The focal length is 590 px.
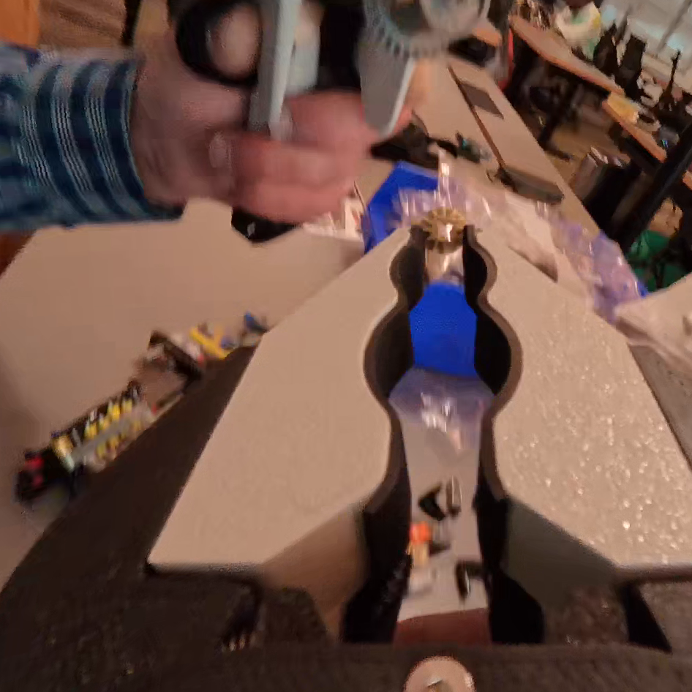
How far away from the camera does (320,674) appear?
0.179 ft

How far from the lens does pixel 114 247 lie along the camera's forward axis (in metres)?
0.514

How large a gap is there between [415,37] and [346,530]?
0.415ft

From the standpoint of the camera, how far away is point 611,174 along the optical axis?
3.246 metres

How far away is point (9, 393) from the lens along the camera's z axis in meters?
0.387

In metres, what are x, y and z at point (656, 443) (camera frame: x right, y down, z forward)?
(0.041, 0.013, 0.074)

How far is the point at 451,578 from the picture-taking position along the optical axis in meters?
0.387

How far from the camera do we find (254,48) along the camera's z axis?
19.2 cm

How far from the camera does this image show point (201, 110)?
0.247m

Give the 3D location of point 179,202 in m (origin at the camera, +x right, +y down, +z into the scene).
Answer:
(-0.082, -0.076, 0.318)

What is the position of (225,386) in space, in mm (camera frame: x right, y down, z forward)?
(-16, 5, 91)

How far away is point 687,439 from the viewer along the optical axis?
0.240 feet

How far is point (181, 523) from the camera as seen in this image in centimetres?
7.4
